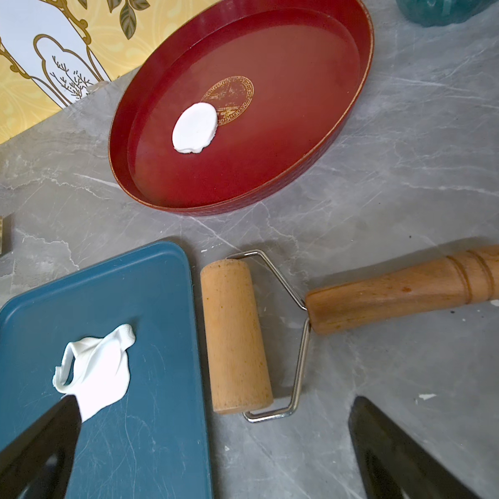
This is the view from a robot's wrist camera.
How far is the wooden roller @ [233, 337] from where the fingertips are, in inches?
3.7 in

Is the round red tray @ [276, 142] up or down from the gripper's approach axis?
Up

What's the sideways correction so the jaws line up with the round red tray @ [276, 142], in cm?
Right 6.4 cm

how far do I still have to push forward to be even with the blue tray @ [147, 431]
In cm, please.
7.5 cm

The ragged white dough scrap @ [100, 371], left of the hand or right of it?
Left

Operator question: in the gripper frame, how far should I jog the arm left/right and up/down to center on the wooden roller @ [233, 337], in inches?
Right 0.6 in and down 1.7 in

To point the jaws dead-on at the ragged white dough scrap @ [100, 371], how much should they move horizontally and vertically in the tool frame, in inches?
Left 3.9 in and down 4.4 in

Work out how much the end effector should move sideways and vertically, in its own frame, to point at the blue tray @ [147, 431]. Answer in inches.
Left 1.9 in and down 5.1 in

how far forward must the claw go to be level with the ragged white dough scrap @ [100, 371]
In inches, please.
4.5 in

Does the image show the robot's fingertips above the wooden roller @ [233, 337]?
No

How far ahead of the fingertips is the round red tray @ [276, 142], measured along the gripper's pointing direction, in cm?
23.0 cm

